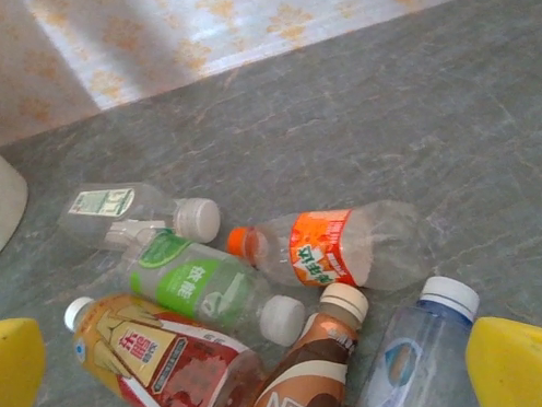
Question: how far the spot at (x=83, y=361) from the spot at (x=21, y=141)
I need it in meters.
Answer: 0.506 m.

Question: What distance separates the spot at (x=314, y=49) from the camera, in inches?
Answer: 21.2 in.

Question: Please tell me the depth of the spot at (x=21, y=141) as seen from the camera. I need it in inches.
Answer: 26.8 in.

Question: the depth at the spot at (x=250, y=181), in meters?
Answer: 0.440 m.

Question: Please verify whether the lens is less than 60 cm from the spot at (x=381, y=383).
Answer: Yep.

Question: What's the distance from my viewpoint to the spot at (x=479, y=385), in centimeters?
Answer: 9.4 cm.

